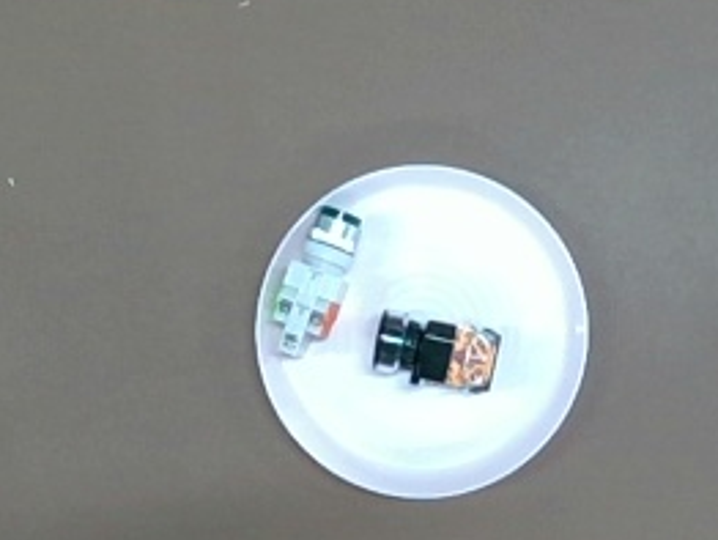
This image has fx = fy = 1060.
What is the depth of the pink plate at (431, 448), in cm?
59.7
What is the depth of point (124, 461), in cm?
61.4
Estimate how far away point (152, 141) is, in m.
0.604
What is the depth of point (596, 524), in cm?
61.2
